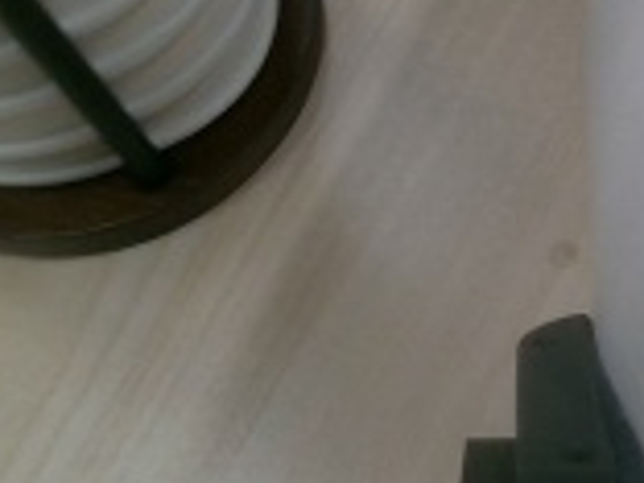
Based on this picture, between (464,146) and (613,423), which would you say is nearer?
(613,423)

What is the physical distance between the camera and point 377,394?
18.1 cm

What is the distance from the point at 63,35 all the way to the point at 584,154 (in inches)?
4.12

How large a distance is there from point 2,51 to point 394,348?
0.278 ft

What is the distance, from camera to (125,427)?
186mm

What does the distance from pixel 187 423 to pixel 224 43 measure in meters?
0.073

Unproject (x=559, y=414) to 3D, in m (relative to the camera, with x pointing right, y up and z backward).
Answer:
(0.023, -0.017, -0.085)

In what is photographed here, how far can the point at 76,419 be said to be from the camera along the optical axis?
0.616ft

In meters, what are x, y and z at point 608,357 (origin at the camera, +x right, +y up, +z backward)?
(0.032, -0.013, -0.095)

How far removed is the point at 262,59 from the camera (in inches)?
7.80

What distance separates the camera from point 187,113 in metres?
0.187

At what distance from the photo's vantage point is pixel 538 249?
0.187 metres

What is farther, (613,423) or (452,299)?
(452,299)

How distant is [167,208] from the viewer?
19.2cm

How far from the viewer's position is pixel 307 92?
0.668 feet

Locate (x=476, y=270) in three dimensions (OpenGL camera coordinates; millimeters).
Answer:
(33, -6, -187)

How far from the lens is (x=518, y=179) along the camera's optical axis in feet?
0.635

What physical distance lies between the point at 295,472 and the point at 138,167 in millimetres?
65
